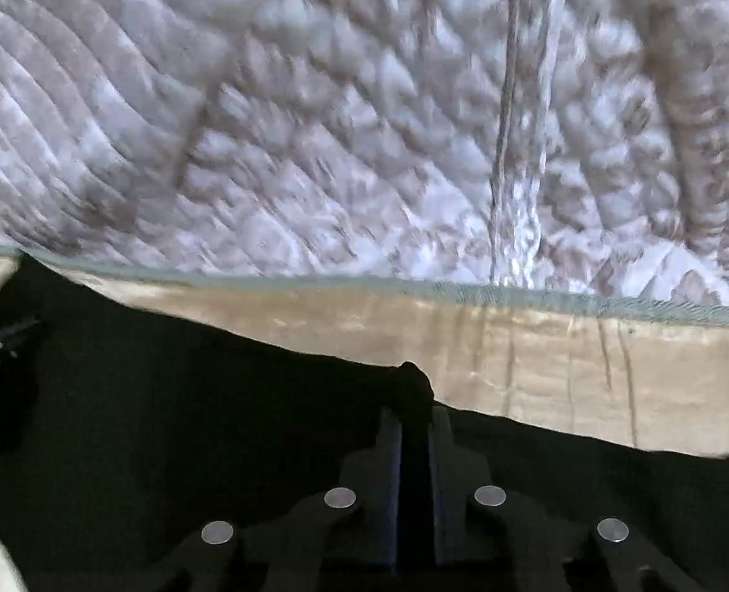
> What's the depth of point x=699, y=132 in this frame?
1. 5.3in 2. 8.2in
1.
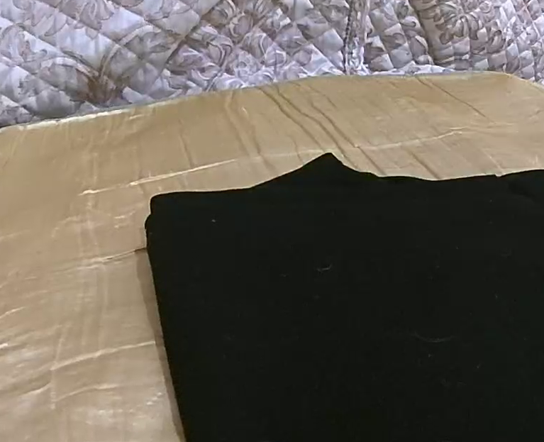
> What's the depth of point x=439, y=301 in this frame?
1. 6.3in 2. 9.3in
1.
